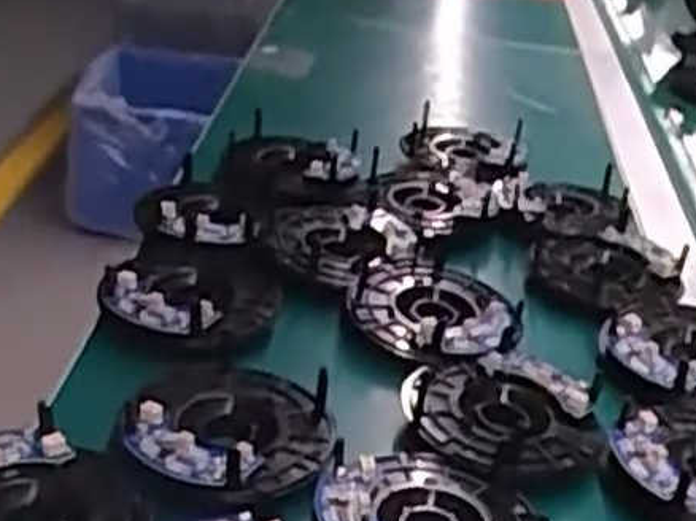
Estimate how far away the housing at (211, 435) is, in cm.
51.0
